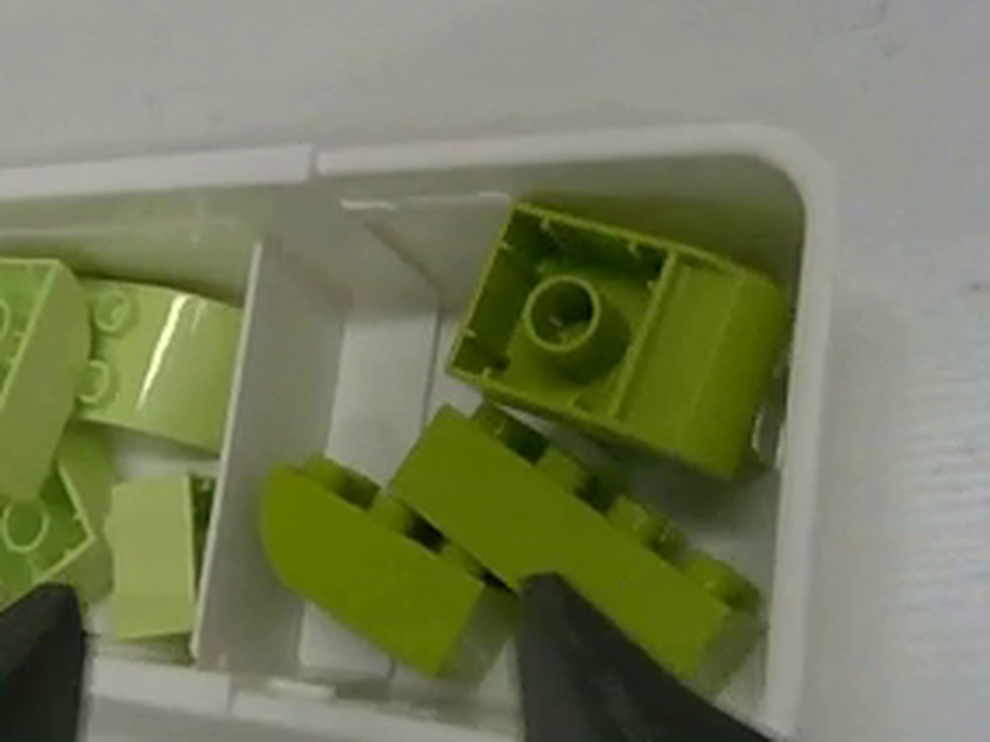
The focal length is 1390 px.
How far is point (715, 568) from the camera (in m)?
0.225
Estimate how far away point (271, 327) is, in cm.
27.3
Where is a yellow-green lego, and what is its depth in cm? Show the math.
Pixel: (645, 341)
Opposite edges: (591, 435), (653, 238)
Span in the image = √((653 − 591)² + (435 − 238)²) = 207 px
Actual span ≈ 3.4 cm
Distance from the camera = focal length × actual span ÷ span in the image = 1390 × 3.4 ÷ 207 = 22.8 cm
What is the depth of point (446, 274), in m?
0.273
